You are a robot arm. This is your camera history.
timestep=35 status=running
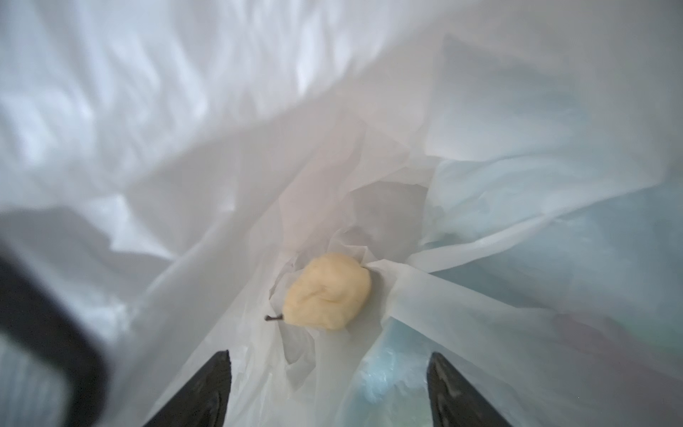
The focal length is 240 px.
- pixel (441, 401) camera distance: 0.079 m
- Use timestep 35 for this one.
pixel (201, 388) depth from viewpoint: 0.074 m
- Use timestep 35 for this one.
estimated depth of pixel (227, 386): 0.091 m
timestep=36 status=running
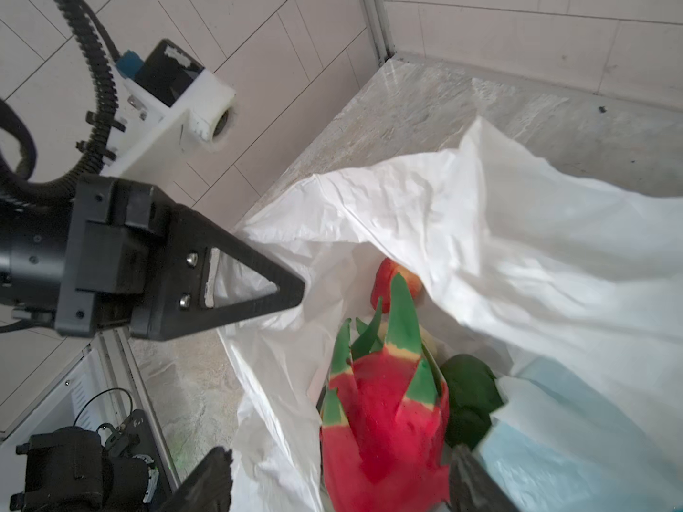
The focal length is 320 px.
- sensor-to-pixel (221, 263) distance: 0.188 m
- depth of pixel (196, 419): 0.439 m
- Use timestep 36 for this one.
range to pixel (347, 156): 0.585 m
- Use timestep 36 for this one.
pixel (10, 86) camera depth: 0.420 m
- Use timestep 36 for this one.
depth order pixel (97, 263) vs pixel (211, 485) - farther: pixel (97, 263)
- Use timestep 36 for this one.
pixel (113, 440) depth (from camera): 0.463 m
